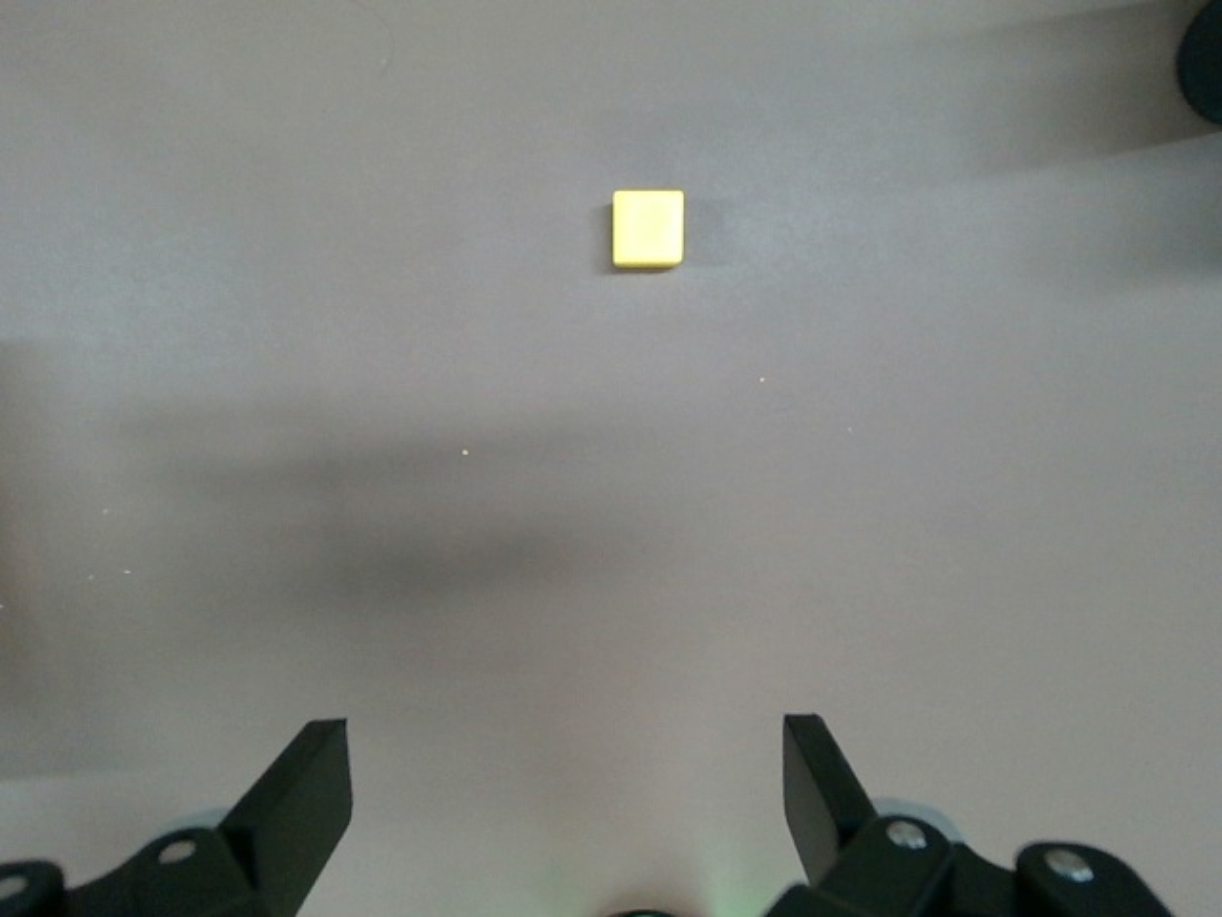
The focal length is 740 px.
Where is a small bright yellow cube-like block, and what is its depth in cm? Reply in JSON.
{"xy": [646, 218], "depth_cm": 52.1}
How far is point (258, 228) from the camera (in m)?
0.571
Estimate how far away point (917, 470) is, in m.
0.596
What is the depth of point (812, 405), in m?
0.587
